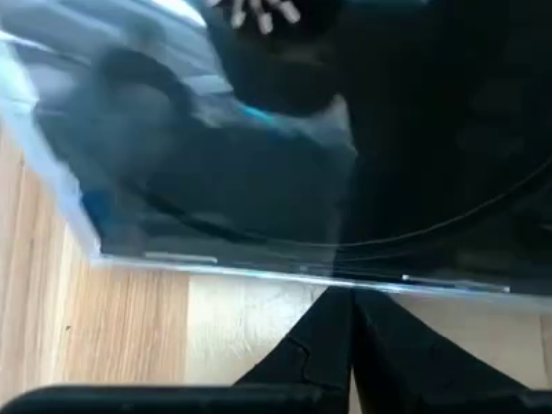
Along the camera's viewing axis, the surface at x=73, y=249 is 13.2 centimetres out.
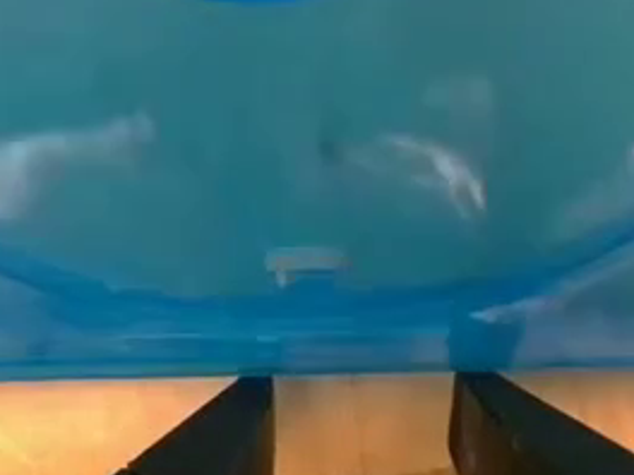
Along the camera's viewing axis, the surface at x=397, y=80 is 10.6 centimetres out.
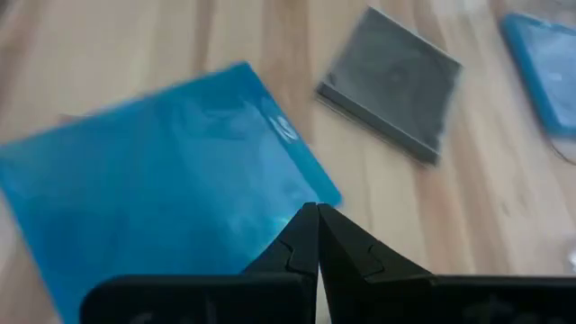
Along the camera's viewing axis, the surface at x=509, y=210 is 26.4 centimetres out.
